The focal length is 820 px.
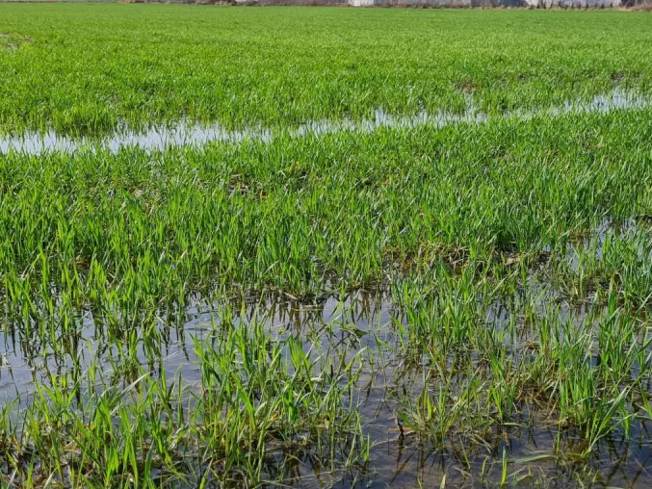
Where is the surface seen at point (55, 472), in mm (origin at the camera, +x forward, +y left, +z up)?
(2790, 914, -773)

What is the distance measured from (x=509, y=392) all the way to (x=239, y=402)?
108 cm

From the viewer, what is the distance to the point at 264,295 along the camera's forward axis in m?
4.57

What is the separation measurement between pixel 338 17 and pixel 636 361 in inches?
1756

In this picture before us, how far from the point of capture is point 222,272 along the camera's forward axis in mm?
4716

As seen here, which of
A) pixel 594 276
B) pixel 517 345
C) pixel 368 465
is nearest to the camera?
pixel 368 465

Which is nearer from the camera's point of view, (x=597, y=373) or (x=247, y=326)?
(x=597, y=373)

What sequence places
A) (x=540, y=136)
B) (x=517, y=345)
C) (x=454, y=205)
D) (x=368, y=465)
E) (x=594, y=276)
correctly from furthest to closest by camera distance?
(x=540, y=136)
(x=454, y=205)
(x=594, y=276)
(x=517, y=345)
(x=368, y=465)

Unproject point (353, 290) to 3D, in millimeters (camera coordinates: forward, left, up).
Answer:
(4705, -162, -265)

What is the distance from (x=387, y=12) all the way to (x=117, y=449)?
58409 mm

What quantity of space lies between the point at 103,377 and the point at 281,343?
0.78 m

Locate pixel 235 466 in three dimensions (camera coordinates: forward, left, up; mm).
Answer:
(2848, 317, -778)

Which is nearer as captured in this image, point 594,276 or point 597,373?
point 597,373

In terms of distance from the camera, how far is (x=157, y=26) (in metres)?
34.0

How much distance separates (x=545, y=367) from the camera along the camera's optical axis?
3404 millimetres

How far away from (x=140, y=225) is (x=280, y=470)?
2.74 meters

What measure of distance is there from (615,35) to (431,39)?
7766 millimetres

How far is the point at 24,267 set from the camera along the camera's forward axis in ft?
15.9

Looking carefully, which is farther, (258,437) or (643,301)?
(643,301)

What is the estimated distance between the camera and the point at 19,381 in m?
3.61

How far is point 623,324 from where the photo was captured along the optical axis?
3691 mm

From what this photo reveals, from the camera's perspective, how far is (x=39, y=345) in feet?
13.0

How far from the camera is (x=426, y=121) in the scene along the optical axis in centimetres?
977
